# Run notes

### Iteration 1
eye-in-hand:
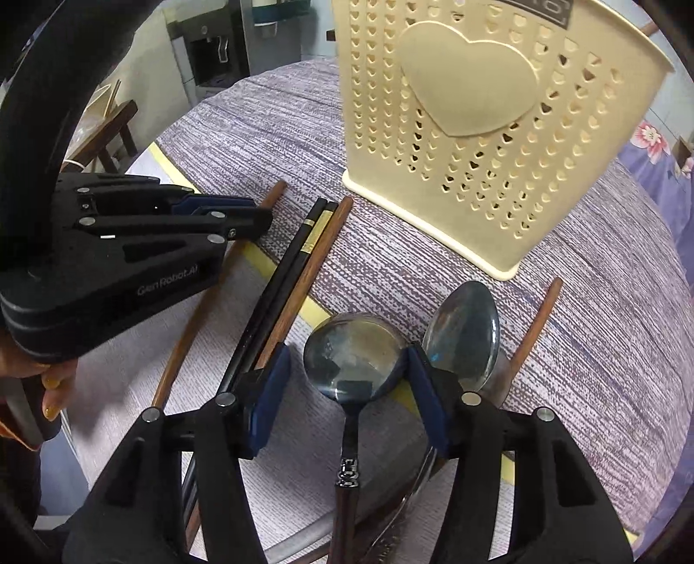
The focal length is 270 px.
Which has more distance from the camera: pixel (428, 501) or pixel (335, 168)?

Pixel (335, 168)

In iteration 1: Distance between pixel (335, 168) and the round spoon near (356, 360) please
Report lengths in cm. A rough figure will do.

14 centimetres

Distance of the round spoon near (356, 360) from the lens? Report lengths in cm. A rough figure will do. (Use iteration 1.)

11 centimetres


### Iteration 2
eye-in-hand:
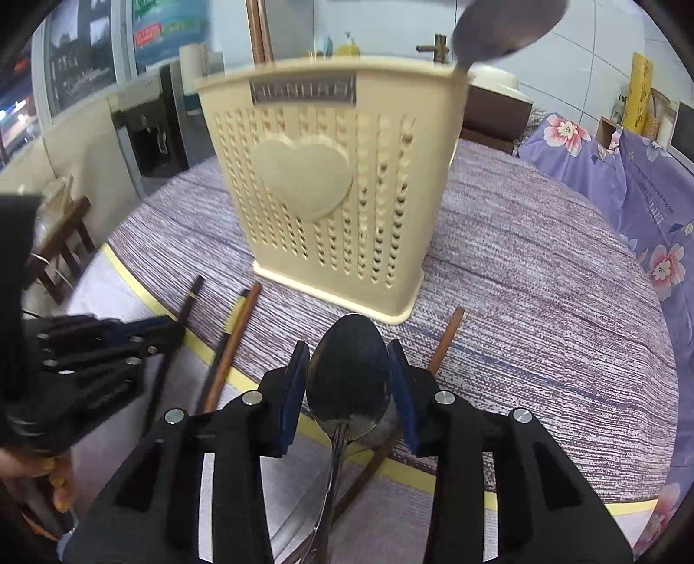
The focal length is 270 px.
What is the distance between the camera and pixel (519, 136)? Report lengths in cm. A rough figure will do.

51 centimetres

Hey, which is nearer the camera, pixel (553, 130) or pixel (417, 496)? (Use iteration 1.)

Pixel (553, 130)

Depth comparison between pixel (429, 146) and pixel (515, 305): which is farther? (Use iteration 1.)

Pixel (515, 305)


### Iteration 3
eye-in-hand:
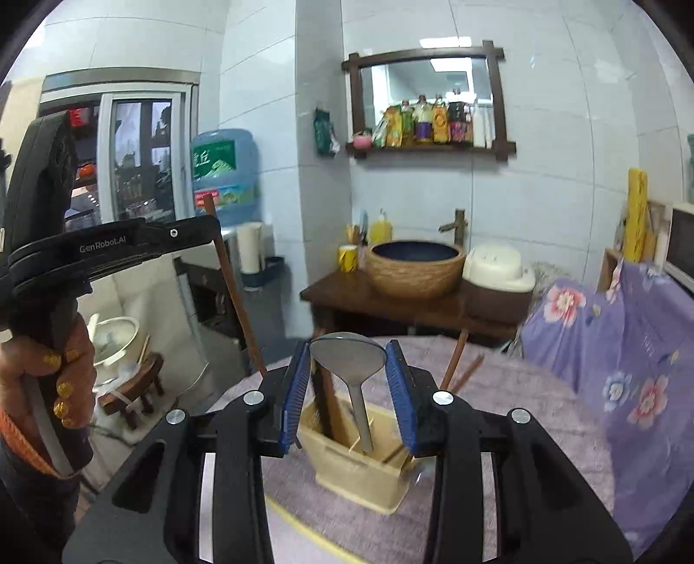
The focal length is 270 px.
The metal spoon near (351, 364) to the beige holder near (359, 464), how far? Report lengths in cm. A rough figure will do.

18 centimetres

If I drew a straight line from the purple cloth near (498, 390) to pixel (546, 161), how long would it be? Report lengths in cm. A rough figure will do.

97 centimetres

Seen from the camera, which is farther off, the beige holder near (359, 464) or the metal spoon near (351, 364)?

The beige holder

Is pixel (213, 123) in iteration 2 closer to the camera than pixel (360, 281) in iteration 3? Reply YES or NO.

YES

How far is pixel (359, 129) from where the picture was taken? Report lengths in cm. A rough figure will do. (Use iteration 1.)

13 centimetres


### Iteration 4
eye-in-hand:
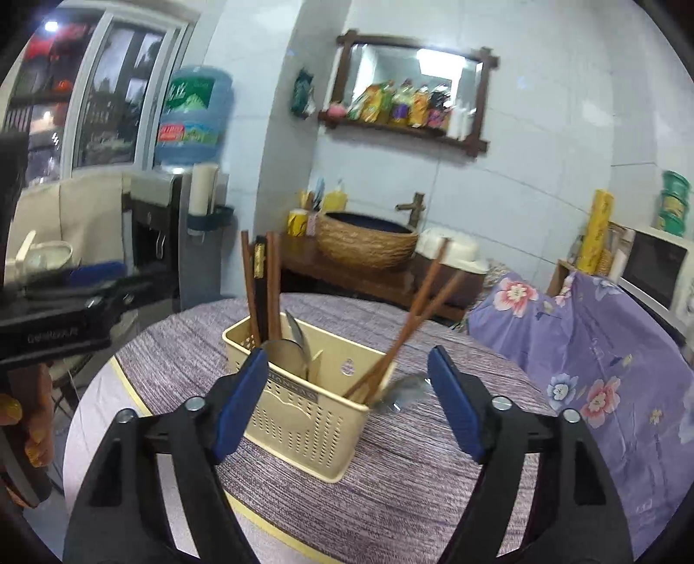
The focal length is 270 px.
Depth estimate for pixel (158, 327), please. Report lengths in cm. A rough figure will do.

40 centimetres

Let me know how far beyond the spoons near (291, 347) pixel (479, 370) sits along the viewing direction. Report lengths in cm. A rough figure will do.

25 centimetres

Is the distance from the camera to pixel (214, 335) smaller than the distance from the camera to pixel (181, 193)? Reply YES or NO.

YES

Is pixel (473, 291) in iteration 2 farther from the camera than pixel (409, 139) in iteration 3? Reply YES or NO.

NO

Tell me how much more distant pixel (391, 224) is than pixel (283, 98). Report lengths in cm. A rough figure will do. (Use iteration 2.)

3 centimetres

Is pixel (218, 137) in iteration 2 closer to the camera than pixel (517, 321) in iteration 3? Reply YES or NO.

YES

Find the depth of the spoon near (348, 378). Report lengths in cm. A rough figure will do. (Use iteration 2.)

10 centimetres

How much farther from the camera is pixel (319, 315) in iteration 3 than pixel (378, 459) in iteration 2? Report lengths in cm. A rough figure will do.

103 centimetres

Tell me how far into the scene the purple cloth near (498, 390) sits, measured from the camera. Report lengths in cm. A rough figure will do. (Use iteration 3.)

45 centimetres

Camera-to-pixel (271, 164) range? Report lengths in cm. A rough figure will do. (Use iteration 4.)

93 centimetres

